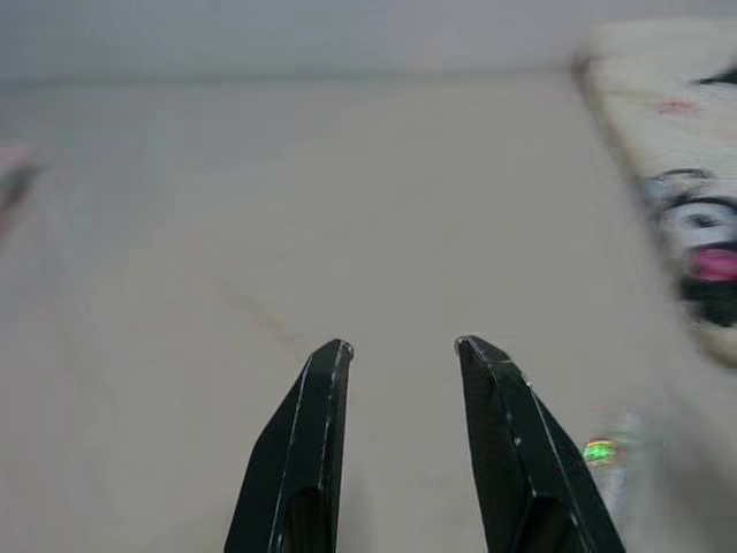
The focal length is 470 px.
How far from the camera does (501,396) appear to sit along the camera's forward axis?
0.275 feet

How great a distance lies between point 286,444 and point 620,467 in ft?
1.360

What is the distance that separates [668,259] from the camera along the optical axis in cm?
55.0

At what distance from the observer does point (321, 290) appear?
1.830 feet

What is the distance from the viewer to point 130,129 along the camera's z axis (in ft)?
2.723

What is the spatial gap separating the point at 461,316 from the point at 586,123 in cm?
45.5

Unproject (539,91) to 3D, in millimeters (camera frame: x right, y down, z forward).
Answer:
(298, -329, 839)

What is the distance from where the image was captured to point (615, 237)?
0.584m

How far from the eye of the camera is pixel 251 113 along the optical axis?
0.839 m

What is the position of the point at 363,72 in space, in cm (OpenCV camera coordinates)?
(-1.4, -38.9, 90.1)

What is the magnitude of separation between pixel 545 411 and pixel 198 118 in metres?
0.880

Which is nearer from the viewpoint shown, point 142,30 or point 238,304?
point 238,304

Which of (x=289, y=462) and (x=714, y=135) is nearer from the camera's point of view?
(x=289, y=462)

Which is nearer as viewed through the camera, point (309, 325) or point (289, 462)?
point (289, 462)

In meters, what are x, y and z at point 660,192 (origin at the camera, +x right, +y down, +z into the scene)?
(0.355, -0.104, 0.583)

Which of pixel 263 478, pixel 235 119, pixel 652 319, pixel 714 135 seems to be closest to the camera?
pixel 263 478

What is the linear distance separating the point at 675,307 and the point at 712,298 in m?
0.035

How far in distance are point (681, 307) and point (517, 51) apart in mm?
576

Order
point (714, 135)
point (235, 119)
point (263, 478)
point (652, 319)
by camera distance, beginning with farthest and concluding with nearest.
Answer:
point (235, 119) > point (714, 135) > point (652, 319) > point (263, 478)

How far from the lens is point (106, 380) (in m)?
0.495

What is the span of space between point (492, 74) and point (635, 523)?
2.504 ft

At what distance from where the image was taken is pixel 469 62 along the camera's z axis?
88.5 cm

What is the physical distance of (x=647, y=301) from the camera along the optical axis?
0.519 m
